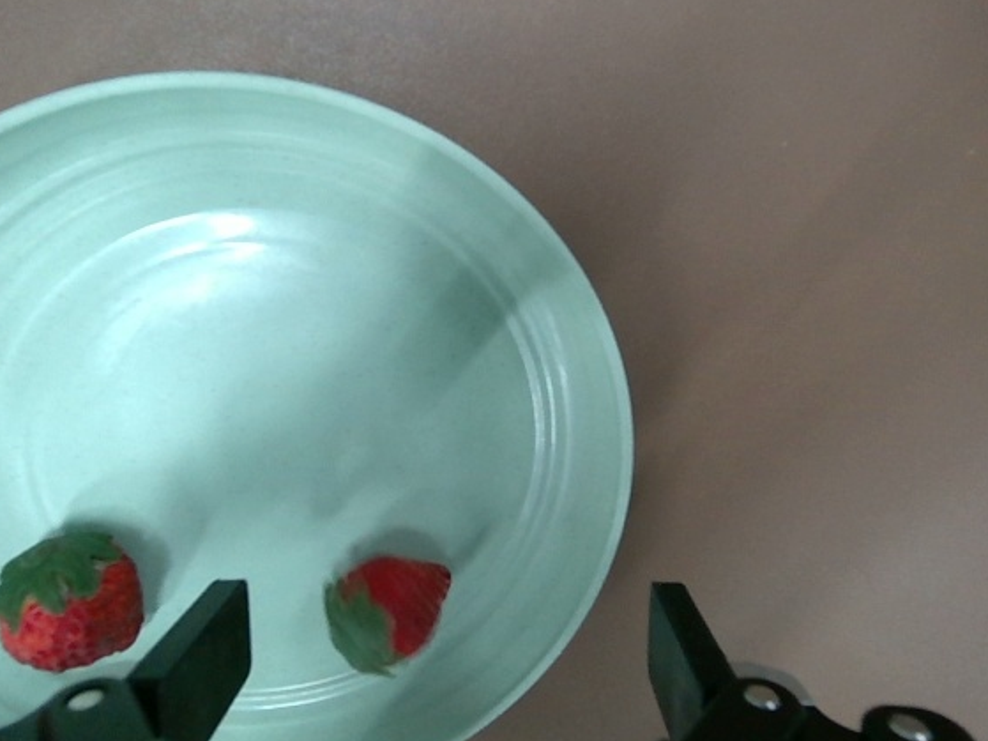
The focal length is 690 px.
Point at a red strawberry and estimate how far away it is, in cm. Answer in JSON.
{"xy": [68, 605], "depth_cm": 16.4}
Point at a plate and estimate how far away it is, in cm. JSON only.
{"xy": [248, 329], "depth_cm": 18.0}
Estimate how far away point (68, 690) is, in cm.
10.4
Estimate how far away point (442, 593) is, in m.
0.199
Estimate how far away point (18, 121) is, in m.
0.142
